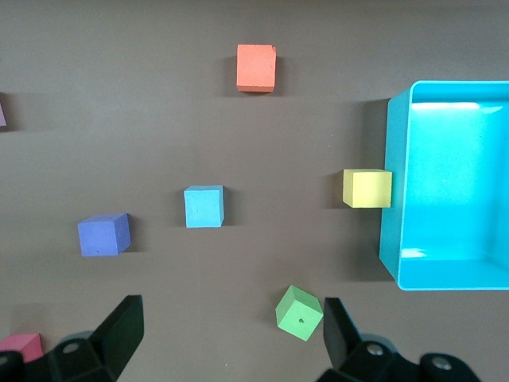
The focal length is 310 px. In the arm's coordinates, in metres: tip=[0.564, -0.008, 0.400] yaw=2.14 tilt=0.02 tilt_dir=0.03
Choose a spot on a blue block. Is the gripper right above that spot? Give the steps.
Blue block: at (105, 236)
Spot straight below the gripper: (250, 196)
Offset right in the picture ≈ -0.244 m
Offset up in the picture ≈ -0.059 m
Picture right, in the arm's axes = (cos(yaw), sin(yaw)) = (cos(2.14), sin(2.14)) = (-0.539, 0.842)
Picture up, in the arm's axes = (-sin(yaw), cos(yaw)) = (-0.842, -0.539)
Move = offset right · picture right + offset up · picture up = -0.244 · (-0.539, 0.842) + (-0.059) · (-0.842, -0.539) = (0.181, -0.174) m
Goal = tip + move = (0.564, -0.008) + (0.181, -0.174) = (0.745, -0.182) m
Distance to move = √(0.181² + (-0.174)²) = 0.251 m
Lined up (within 0.02 m)? 0.251 ≥ 0.02, so no
